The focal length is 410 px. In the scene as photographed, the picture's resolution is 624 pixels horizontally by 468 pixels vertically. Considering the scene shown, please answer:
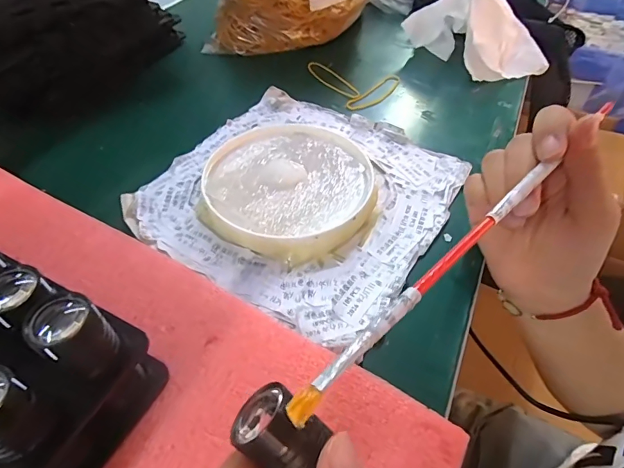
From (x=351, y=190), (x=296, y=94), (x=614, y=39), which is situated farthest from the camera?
(x=614, y=39)

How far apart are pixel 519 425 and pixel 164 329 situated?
0.42 m

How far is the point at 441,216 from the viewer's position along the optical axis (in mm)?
285

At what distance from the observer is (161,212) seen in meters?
0.29

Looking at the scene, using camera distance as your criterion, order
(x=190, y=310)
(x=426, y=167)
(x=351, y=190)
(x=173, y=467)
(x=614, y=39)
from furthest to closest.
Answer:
(x=614, y=39) → (x=426, y=167) → (x=351, y=190) → (x=190, y=310) → (x=173, y=467)

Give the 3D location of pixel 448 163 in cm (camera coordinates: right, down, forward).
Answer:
(10.8, -5.6, 32.1)

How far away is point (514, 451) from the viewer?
0.43 meters

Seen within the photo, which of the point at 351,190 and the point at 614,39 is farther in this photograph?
the point at 614,39

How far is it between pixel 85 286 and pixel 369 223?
179 mm

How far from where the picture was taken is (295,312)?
0.773 ft

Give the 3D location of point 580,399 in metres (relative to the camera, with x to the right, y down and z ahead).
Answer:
(0.221, 0.137, 0.336)

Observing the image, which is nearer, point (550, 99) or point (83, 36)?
point (83, 36)

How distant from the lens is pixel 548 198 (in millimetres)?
239

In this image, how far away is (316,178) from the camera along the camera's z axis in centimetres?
29.6

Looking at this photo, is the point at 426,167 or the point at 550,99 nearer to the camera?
the point at 426,167

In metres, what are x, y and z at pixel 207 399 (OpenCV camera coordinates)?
(-0.050, 0.079, 0.197)

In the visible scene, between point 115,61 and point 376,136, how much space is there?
0.26m

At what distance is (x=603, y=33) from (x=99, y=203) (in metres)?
1.50

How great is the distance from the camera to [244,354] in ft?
0.69

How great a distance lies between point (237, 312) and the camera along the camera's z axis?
8.94 inches

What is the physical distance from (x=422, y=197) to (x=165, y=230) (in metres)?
0.18

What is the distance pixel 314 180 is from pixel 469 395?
37.2 cm

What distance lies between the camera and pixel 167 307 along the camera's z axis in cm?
22.9
